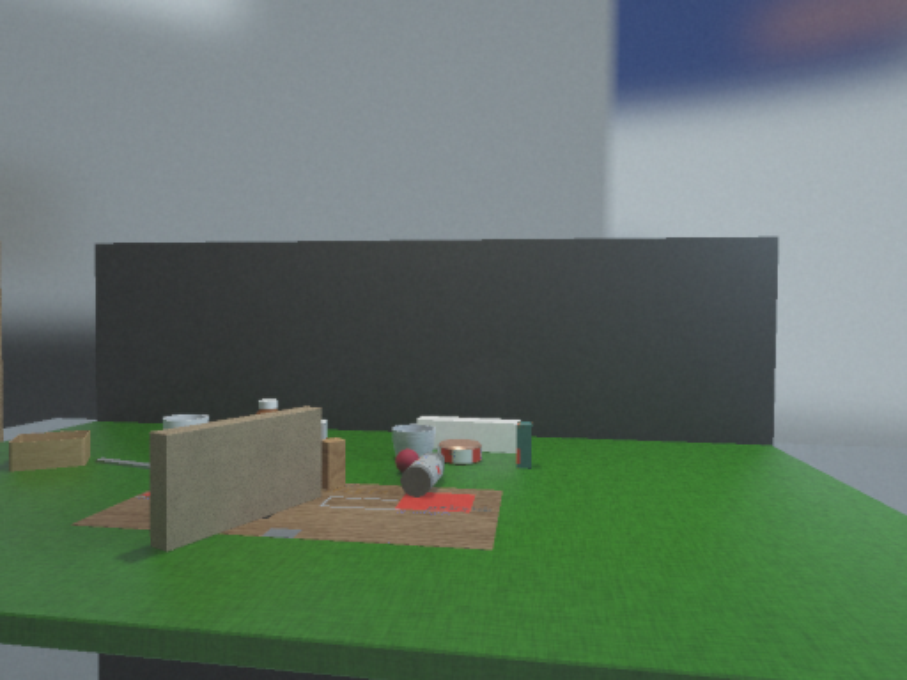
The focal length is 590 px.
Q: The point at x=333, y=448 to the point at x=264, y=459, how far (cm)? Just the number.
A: 15.3
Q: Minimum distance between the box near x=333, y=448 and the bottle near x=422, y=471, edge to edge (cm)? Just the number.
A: 10.1
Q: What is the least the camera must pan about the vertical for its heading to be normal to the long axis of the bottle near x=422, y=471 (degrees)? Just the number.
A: 79
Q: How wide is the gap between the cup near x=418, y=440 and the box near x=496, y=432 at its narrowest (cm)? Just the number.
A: 5.6
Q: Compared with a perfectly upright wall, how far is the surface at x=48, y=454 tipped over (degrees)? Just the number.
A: 0
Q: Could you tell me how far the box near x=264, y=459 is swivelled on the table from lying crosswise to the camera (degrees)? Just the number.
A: 60
